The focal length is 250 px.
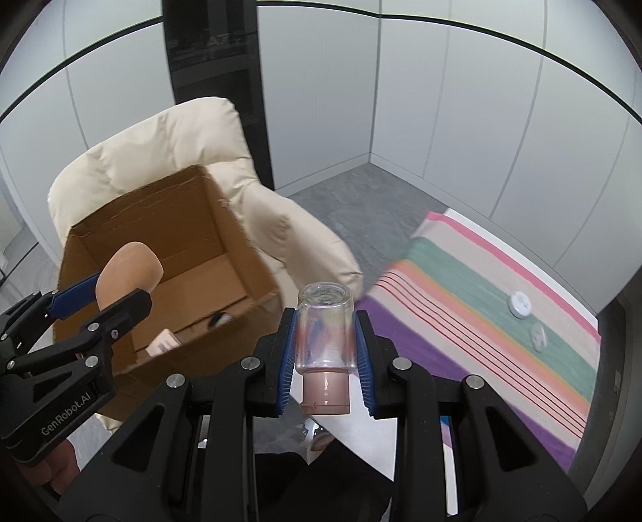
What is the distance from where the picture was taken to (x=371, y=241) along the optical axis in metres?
1.133

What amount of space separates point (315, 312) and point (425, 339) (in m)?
0.298

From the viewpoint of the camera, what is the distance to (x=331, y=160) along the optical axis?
1418 millimetres

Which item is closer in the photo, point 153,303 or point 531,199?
point 153,303

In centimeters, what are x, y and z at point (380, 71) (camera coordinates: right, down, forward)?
(34.8, -107.6, 114.7)

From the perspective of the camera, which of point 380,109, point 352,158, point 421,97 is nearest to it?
point 421,97

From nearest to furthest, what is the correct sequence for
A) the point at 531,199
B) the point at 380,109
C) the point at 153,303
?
the point at 153,303 → the point at 531,199 → the point at 380,109

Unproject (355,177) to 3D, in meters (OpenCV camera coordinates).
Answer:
(0.210, -0.482, 1.508)

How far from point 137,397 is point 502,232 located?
151.0 cm

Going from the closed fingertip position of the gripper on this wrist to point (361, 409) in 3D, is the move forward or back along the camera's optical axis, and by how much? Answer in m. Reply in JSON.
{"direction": "forward", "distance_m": 0.149}

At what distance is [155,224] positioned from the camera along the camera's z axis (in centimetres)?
37.6

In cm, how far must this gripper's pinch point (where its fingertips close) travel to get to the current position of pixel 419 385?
7.1

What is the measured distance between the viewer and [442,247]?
471 millimetres

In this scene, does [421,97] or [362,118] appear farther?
[362,118]

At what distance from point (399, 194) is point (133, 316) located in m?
1.440

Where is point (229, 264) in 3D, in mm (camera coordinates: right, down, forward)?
(-192, 21, 489)

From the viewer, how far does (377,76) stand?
1.183 meters

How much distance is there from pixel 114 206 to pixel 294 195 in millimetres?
1126

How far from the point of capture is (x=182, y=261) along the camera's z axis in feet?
1.504

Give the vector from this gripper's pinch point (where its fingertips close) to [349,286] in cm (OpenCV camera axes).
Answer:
(4.1, 1.5, 24.9)

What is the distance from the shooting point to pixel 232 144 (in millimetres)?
494

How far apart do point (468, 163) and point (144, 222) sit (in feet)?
4.465

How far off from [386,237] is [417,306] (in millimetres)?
798

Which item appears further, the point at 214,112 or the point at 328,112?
the point at 328,112

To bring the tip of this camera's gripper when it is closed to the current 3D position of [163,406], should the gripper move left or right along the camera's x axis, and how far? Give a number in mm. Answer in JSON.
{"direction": "left", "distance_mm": 49}

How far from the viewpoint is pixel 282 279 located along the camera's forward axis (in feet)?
1.581

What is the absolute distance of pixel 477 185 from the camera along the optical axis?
109.1 cm
